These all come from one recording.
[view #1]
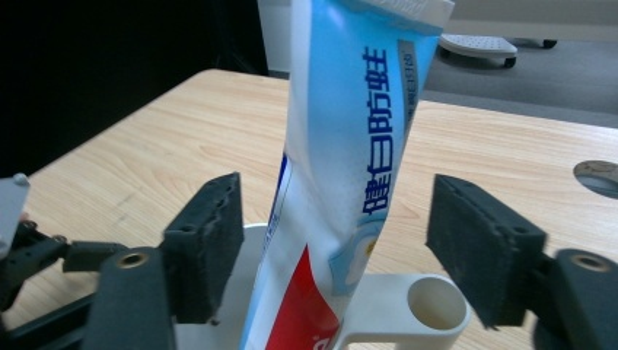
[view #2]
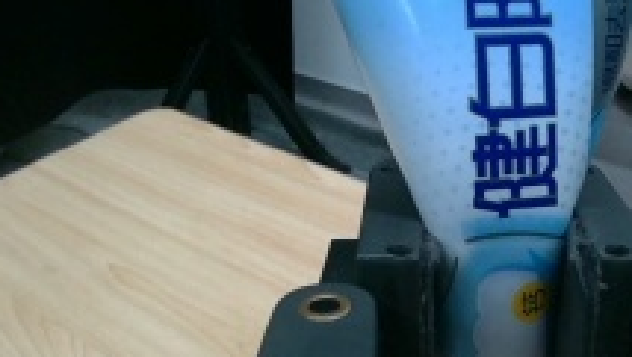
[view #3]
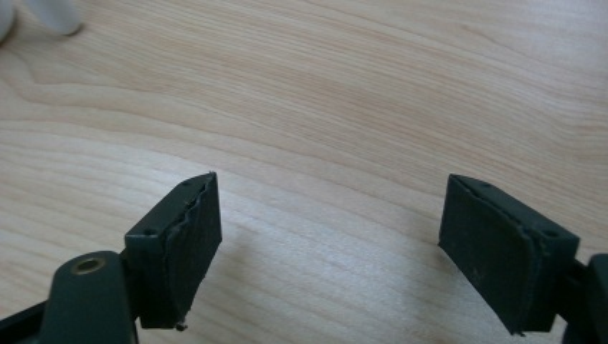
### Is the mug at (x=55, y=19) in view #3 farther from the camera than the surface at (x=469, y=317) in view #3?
yes

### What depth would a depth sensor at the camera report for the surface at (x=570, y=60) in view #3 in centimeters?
14.3 centimeters

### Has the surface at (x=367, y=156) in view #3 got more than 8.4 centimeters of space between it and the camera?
yes

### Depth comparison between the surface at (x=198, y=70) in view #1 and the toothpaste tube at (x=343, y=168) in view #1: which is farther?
the surface at (x=198, y=70) in view #1

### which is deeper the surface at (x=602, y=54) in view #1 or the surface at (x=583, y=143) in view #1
the surface at (x=602, y=54) in view #1

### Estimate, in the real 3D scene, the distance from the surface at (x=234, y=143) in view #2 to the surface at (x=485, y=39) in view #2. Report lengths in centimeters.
54.4 centimeters

